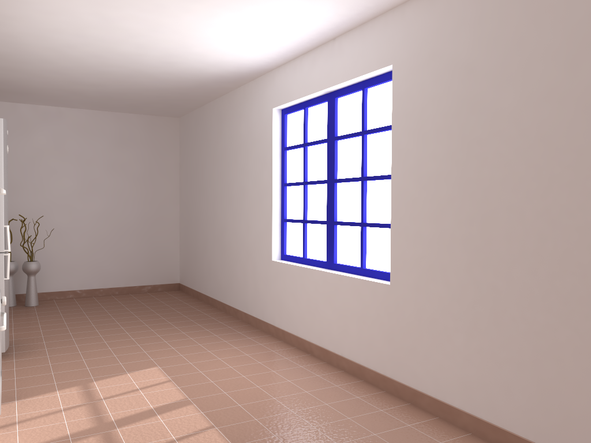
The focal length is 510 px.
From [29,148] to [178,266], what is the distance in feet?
8.15

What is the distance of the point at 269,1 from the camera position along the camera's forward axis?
3193mm

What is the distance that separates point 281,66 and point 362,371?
2736 mm

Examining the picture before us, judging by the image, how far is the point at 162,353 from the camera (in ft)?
13.8

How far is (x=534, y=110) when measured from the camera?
2.42m

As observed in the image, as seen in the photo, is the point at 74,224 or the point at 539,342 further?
the point at 74,224

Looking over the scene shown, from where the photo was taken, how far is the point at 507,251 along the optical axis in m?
2.56

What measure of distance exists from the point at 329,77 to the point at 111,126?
4075 millimetres

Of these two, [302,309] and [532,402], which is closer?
[532,402]

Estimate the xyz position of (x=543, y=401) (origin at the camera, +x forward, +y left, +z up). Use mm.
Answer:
(2397, -1161, -842)

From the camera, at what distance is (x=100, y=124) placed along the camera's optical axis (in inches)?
271

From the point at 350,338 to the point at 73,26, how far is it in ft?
9.85

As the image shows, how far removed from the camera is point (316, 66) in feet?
13.5

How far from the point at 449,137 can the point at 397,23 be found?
0.90 meters

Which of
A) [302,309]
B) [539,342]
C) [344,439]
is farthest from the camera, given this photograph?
[302,309]

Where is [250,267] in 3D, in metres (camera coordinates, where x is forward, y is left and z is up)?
(5.27, 0.46, -0.48)

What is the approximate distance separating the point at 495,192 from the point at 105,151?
5.66m

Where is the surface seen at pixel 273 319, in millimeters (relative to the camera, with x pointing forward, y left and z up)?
(4838, 210, -925)

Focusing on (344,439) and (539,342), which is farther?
(344,439)

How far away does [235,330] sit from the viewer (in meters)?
5.02

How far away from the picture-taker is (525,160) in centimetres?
247

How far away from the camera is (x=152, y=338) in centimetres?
469

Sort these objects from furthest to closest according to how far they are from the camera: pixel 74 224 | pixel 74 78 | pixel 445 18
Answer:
pixel 74 224, pixel 74 78, pixel 445 18
